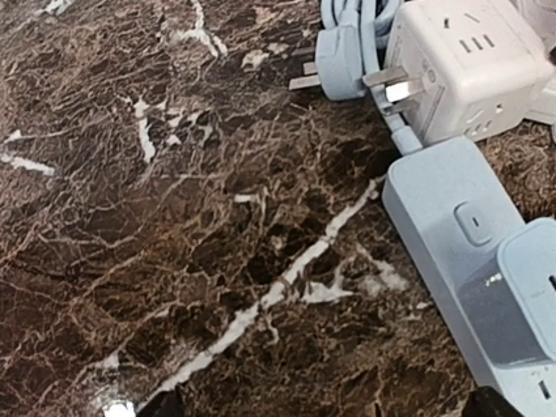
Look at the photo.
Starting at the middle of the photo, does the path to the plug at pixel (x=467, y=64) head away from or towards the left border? away from
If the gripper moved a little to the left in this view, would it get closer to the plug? no
